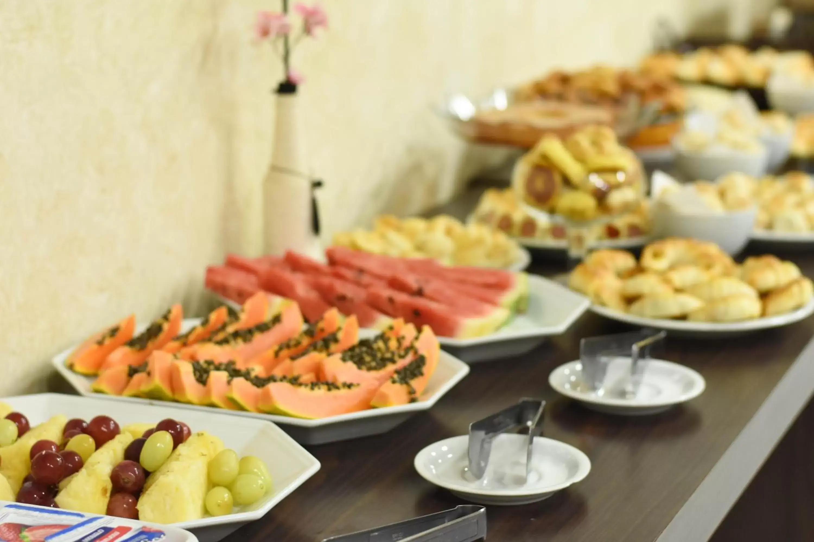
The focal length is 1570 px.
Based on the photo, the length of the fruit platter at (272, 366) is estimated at 1.1 feet.
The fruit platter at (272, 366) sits 4.5 feet from the camera.
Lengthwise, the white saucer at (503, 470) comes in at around 0.5 feet.
